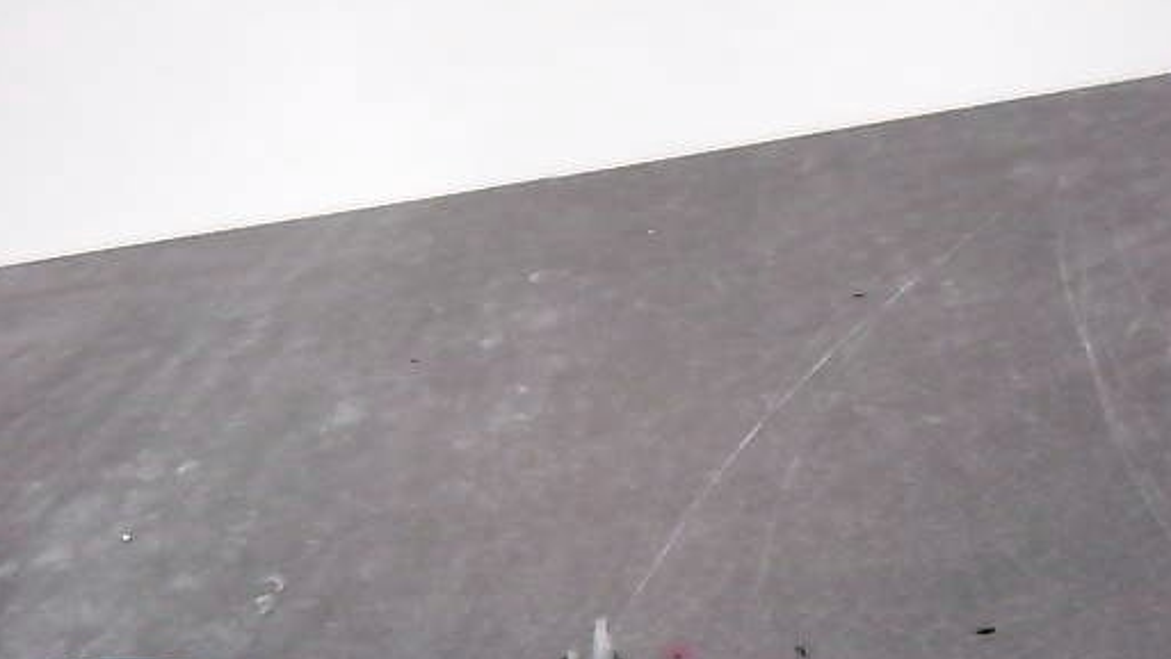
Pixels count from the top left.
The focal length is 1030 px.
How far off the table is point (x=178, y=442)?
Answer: 0.0 cm
